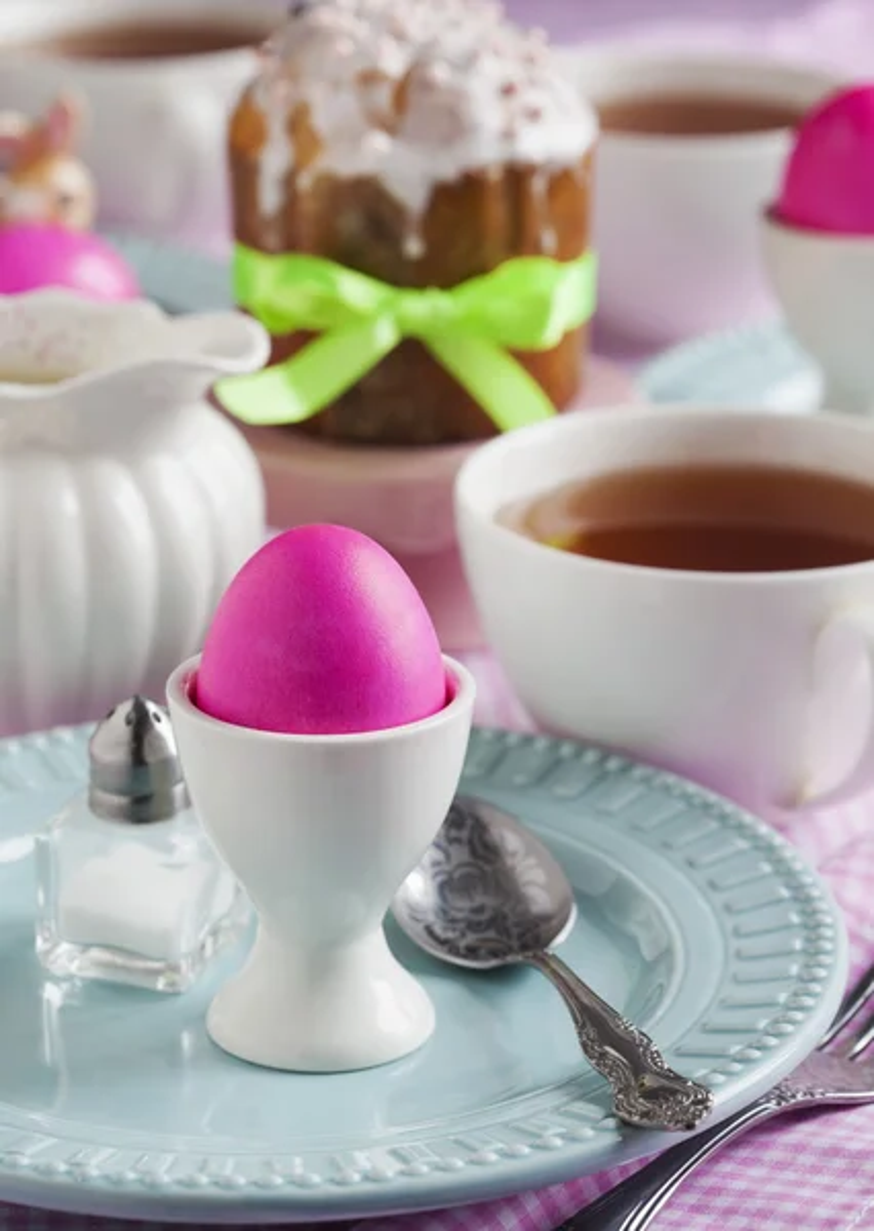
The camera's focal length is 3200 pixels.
what depth is the white ceramic egg cup located at 321,872 at
Answer: 556 mm
Estimate the camera's range to the white cup in background located at 686,191.
Answer: 891 mm
what depth is the spot at 838,821 at
Answer: 688 mm
how far is the glass salt shaker located at 134,866 from the green ribbon bow located at 399,316 in real life
Answer: 185 mm
Seen from the camera, which is farther off, the green ribbon bow or the pink dyed egg located at 321,641?
Answer: the green ribbon bow
Depth to the glass salt shaker located at 134,866, please.
Answer: 616 mm
I'd like the distance from the camera to the spot at 245,620.
Answer: 550 mm
Compute the depth of the silver teaspoon in camera coordinates.
Answer: 606 mm
